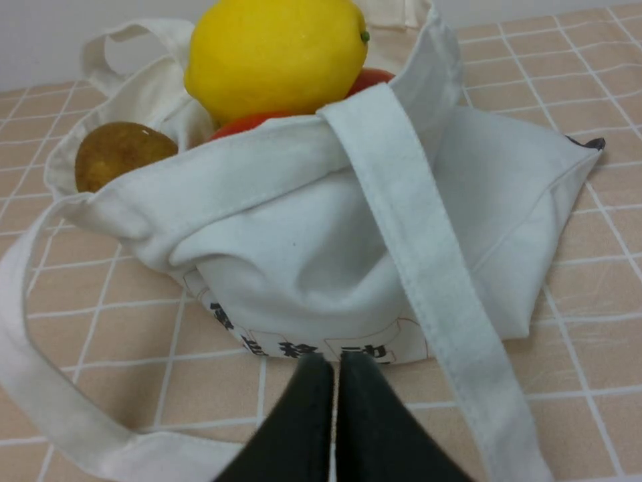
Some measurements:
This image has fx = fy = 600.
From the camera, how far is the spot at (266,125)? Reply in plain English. It's 8.1 in away.
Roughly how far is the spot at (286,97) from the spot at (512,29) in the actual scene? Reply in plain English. Estimated: 12.7 in.
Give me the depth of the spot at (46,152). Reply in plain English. It's roughly 18.2 in from the lens.
